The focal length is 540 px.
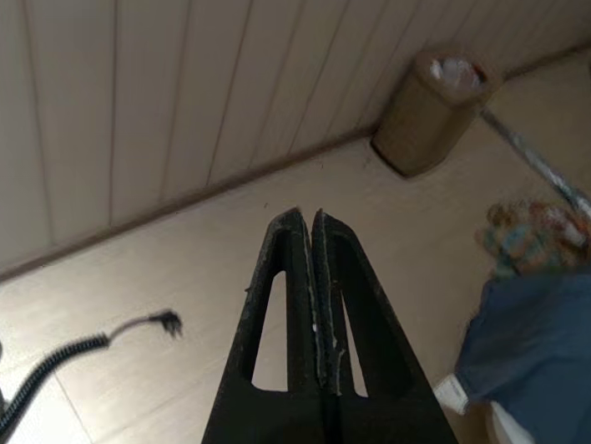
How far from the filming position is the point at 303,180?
1487mm

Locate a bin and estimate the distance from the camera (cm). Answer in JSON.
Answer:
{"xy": [429, 109], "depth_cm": 139.1}

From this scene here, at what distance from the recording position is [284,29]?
1003 mm

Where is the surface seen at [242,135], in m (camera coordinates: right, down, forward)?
(-0.120, -0.189, 1.208)

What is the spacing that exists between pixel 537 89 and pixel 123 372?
66.26 inches

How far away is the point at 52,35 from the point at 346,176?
95.4 centimetres

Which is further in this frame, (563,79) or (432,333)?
(563,79)

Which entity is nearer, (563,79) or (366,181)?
(366,181)

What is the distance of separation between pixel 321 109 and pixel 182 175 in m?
0.379

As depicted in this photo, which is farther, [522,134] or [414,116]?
[522,134]

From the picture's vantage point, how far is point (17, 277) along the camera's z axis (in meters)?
1.110

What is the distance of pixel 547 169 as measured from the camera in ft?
5.707

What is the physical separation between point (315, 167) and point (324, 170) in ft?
0.082

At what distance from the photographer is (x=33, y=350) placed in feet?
3.453

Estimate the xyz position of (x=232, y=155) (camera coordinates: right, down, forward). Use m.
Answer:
(-0.147, -0.150, 1.250)

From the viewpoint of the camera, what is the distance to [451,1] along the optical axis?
1.283 meters

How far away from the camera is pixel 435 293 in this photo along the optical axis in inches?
54.89

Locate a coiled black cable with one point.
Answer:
[15,412]

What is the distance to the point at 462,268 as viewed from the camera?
1.471 metres
